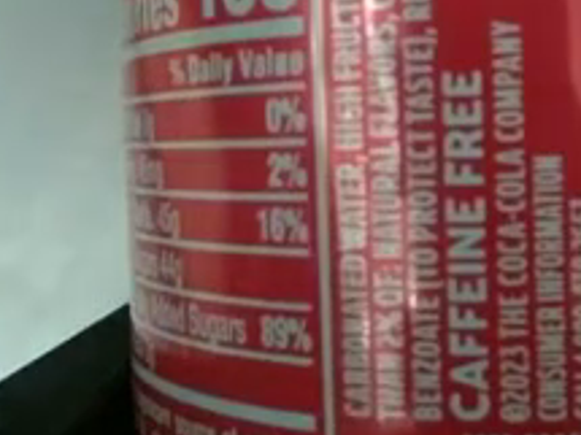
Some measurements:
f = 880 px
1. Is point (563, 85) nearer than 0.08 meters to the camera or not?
Yes
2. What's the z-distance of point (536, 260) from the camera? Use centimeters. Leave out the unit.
5.9
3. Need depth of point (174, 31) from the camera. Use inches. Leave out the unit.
2.8
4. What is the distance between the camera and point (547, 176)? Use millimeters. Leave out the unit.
59
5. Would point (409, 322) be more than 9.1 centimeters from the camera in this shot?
No
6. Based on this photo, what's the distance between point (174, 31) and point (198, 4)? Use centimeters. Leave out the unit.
0.3
